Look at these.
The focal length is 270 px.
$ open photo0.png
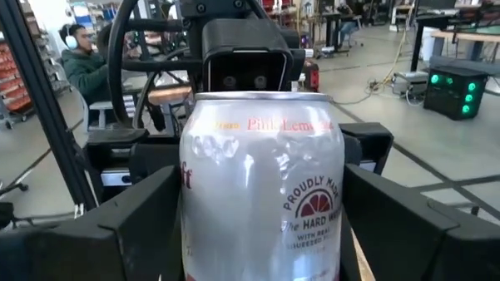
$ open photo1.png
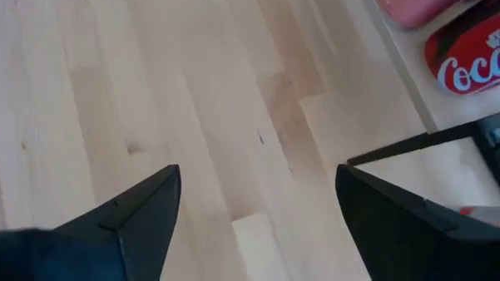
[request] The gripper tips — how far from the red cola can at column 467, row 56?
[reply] Around 0.205m
